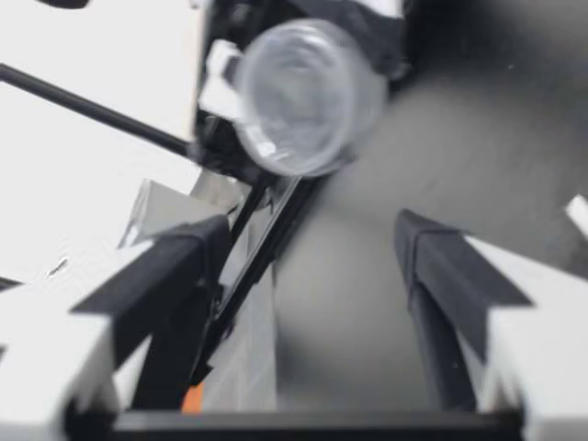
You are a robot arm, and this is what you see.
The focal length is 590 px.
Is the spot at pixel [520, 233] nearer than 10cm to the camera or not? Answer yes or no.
no
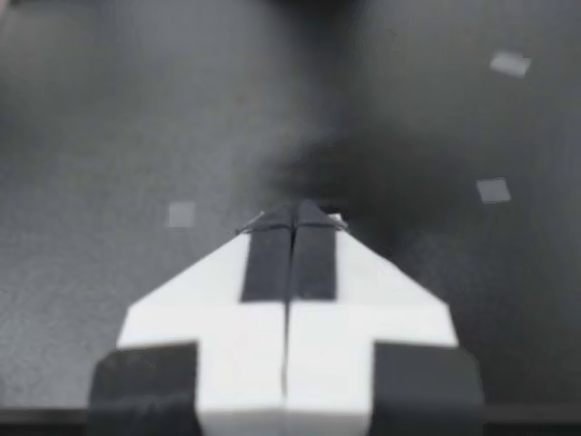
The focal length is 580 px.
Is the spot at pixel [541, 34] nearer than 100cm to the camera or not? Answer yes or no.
yes
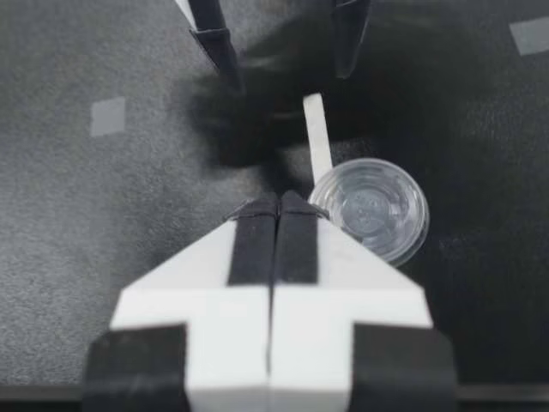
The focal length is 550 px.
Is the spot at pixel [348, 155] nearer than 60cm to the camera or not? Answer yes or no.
yes
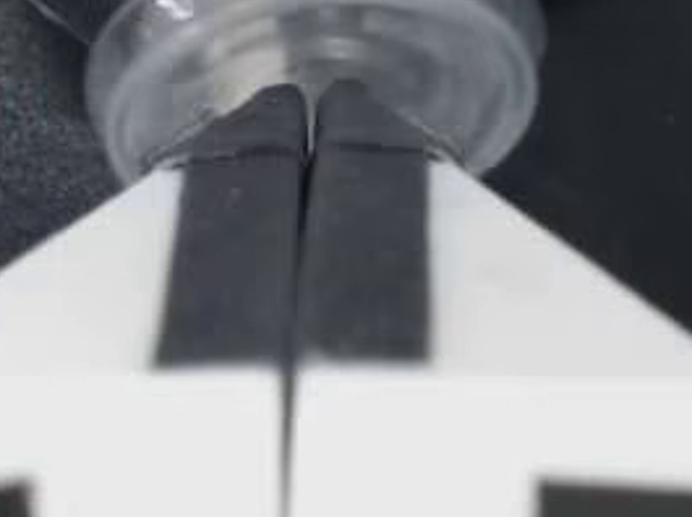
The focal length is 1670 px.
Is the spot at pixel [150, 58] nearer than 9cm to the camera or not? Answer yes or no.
no
